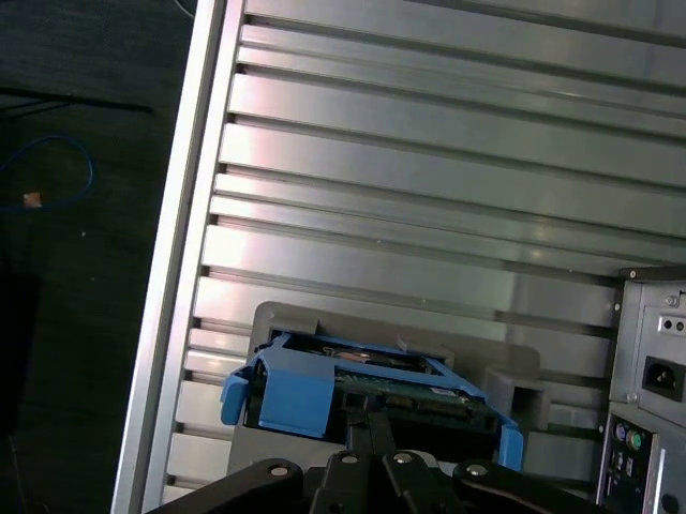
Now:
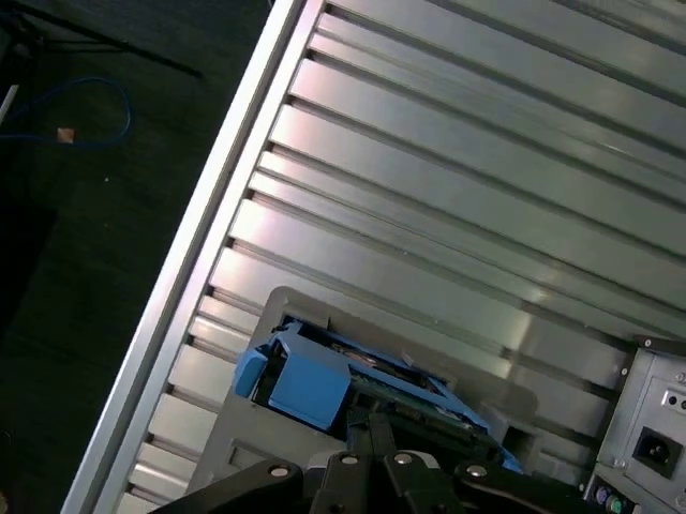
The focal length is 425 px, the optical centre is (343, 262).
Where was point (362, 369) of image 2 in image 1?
[351, 368]
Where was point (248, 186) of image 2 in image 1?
[209, 212]
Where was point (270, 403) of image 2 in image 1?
[260, 423]
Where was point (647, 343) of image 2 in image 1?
[632, 274]
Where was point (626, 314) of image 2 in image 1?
[607, 251]
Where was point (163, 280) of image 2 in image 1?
[148, 321]
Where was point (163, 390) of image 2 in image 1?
[173, 430]
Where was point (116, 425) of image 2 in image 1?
[135, 475]
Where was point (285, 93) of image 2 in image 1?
[225, 112]
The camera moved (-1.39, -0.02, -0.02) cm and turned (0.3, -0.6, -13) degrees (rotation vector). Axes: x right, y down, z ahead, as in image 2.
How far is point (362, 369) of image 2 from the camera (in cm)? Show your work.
Same point in image 1: (351, 368)
Lens distortion: small
With the camera's turn undone = (351, 368) rotated by (-0.3, 0.6, 13) degrees = (331, 370)
Parallax in x = 331 - 362 = -31 px
Pixels from centre = 331 - 343 = -12 px
Depth = (focal length * move right - pixels from centre * move ahead) / parallax = (425 * (-1.39) - (-12) * (-0.02)) / (-31) = (-590.75 - 0.24) / (-31) = -590.99 / (-31) = 19.1 cm
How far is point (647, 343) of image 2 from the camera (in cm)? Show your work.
Same point in image 1: (632, 274)
Lens distortion: small
With the camera's turn undone = (632, 274) rotated by (-0.3, 0.6, 13) degrees = (628, 342)
Parallax in x = 628 - 647 = -19 px
Pixels from centre = 628 - 343 = 285 px
Depth = (focal length * move right - pixels from centre * move ahead) / parallax = (425 * (-1.39) - 285 * (-0.02)) / (-19) = (-590.75 - (-5.7)) / (-19) = -585.05 / (-19) = 30.8 cm
